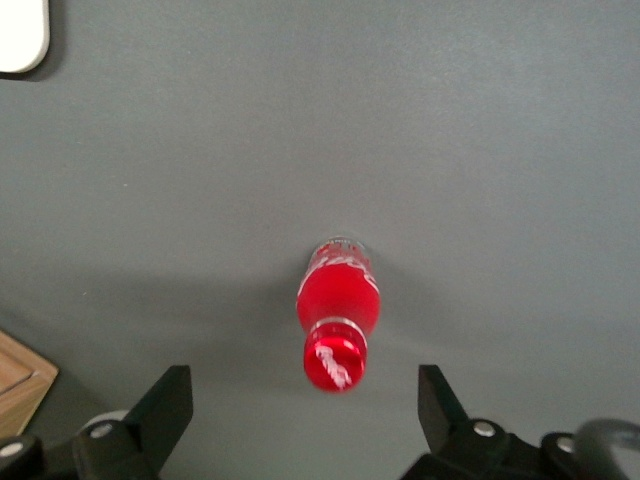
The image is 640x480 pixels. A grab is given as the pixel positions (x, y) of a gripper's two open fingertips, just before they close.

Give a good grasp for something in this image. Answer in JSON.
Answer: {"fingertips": [[286, 318], [389, 318]]}

